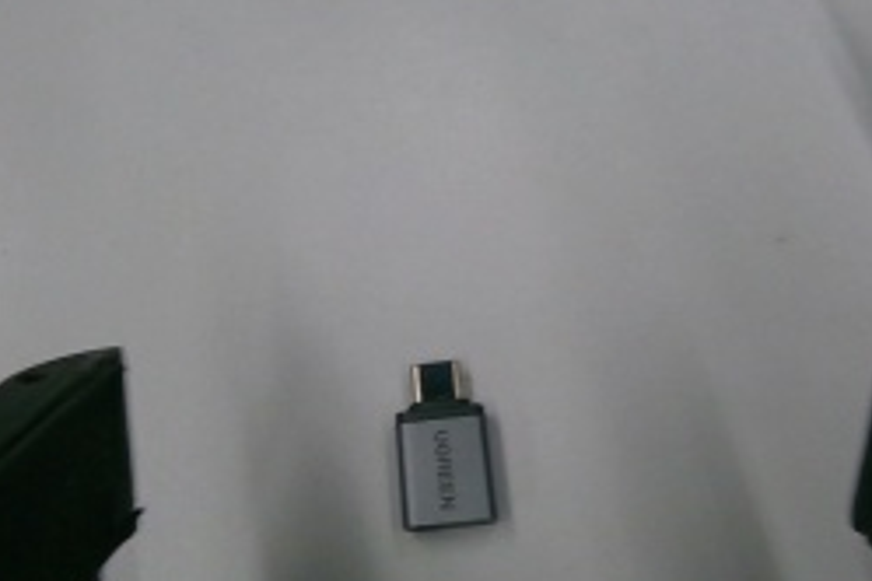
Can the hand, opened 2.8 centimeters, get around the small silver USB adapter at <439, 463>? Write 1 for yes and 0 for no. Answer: 1
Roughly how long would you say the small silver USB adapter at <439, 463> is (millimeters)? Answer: 26 millimeters
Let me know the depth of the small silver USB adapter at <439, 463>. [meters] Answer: 0.118 meters
